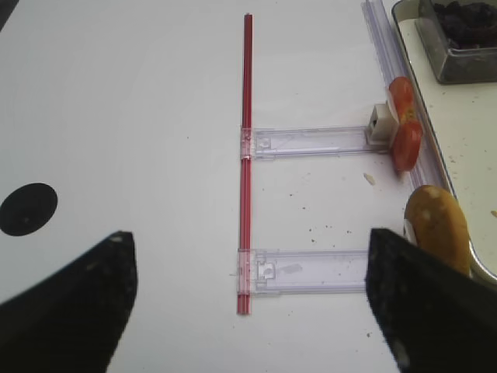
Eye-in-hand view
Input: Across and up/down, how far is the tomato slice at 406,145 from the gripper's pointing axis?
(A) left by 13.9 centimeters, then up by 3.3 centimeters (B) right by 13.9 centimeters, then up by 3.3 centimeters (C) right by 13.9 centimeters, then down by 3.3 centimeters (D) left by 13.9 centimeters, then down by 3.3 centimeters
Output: C
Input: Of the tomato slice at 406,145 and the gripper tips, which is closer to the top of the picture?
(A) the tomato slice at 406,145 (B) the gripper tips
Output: A
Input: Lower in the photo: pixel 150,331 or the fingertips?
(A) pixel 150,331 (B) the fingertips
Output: A
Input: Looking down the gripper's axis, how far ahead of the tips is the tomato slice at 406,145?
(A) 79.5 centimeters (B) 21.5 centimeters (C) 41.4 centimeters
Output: B
